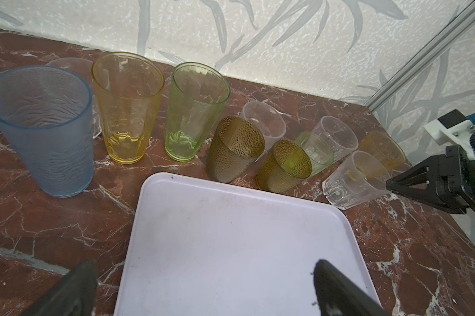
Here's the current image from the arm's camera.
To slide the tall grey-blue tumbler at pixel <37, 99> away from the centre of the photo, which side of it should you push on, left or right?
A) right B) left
A) right
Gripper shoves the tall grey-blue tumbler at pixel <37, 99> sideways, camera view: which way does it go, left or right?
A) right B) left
B) left
